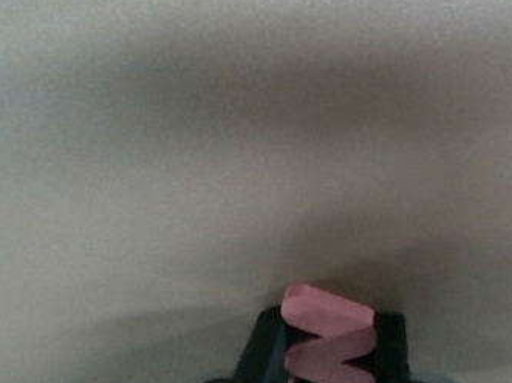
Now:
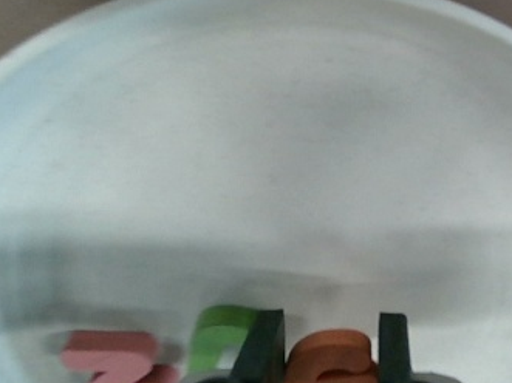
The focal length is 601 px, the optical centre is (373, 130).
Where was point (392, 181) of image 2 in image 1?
out of view
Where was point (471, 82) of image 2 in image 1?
out of view
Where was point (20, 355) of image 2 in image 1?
out of view
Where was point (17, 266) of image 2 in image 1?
out of view
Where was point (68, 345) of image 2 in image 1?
out of view
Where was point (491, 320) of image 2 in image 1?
out of view
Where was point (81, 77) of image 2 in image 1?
out of view
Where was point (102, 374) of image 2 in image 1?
out of view
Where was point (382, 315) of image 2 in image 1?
on the gripper
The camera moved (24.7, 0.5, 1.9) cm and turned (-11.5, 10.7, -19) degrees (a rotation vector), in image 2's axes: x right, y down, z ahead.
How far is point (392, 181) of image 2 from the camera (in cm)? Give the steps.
Same point in image 1: out of view, so can't triangulate
Depth ≈ 16.0 cm
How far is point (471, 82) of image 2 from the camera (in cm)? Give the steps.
Same point in image 1: out of view, so can't triangulate
Depth ≈ 14.5 cm
